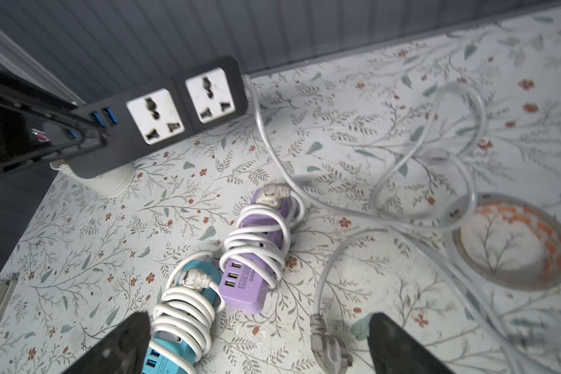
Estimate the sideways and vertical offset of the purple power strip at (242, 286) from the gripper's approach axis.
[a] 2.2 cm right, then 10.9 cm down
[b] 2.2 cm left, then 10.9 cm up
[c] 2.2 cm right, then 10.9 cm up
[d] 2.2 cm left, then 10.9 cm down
[d]

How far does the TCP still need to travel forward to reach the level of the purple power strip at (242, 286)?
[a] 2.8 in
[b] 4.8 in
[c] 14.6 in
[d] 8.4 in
[b]

